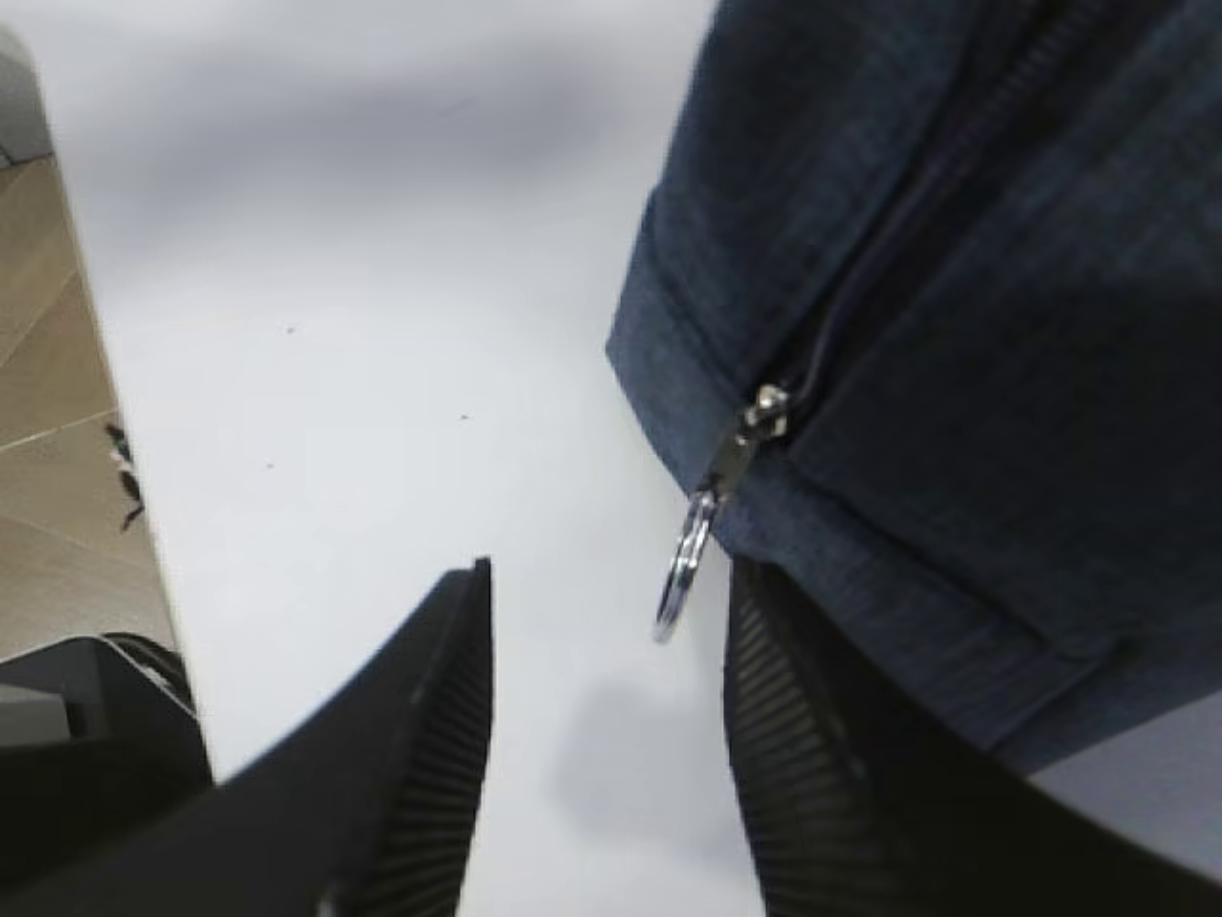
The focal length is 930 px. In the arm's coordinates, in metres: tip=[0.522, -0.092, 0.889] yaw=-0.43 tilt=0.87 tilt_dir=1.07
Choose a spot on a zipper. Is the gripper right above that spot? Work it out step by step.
Zipper: at (837, 329)
Where the gripper would land: (563, 723)
Gap right in the picture ≈ 0.026 m
Gap up in the picture ≈ 0.028 m
Picture right, in the arm's axes = (cos(yaw), sin(yaw)) = (cos(-0.43), sin(-0.43)) = (0.909, -0.417)
Picture up, in the arm's axes = (-sin(yaw), cos(yaw)) = (0.417, 0.909)
Move = gap right × picture right + gap up × picture up = 0.026 × (0.909, -0.417) + 0.028 × (0.417, 0.909) = (0.035, 0.015) m
Goal = tip + move = (0.522, -0.092) + (0.035, 0.015) = (0.557, -0.077) m
Distance to move = √(0.035² + 0.015²) = 0.038 m
Lined up (within 0.02 m)? 0.038 ≥ 0.02, so no
